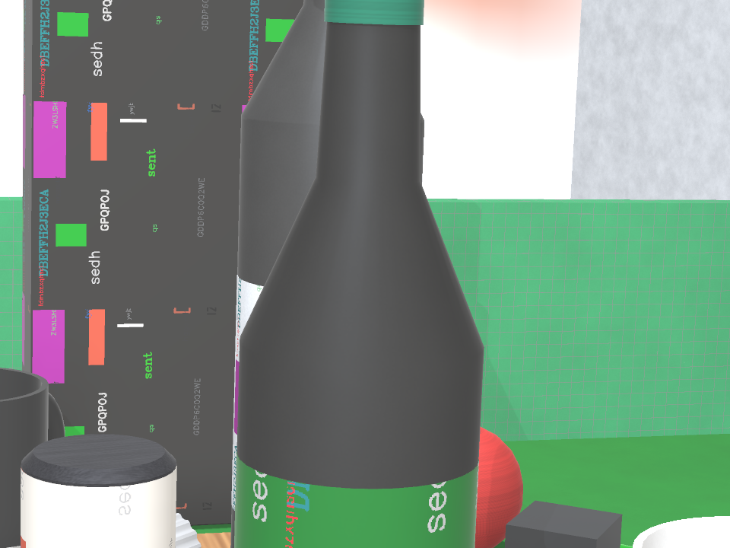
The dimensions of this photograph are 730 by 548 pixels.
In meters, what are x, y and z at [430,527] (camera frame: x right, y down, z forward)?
(0.019, 0.076, 0.512)

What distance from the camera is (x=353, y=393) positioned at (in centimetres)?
49.8

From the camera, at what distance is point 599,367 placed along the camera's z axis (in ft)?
4.334

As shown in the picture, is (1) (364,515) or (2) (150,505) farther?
(2) (150,505)

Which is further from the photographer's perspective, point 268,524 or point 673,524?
point 673,524

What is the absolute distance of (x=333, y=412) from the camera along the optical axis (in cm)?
50.0

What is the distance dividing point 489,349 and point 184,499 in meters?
0.409

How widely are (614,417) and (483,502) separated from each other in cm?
47.8

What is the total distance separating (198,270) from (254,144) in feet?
0.459

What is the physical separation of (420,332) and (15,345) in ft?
2.453

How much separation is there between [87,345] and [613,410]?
0.543 m

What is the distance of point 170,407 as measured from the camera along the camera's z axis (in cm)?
93.0

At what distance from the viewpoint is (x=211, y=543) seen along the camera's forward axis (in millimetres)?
915

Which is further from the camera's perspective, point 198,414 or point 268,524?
point 198,414

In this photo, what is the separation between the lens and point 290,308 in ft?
1.669

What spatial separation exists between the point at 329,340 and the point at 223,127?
42.8 cm

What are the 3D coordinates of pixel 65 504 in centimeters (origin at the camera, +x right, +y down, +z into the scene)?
(-9.9, 7.6, 56.8)

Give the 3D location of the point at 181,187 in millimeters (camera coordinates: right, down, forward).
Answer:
(-97, -46, 911)

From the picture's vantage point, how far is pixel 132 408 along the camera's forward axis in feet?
3.032

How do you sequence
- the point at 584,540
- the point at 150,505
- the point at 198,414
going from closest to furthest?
the point at 150,505 < the point at 584,540 < the point at 198,414

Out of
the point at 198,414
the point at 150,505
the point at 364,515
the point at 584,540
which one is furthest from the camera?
the point at 198,414

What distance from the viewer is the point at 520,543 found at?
0.820 m

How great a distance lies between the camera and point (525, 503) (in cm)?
101.0
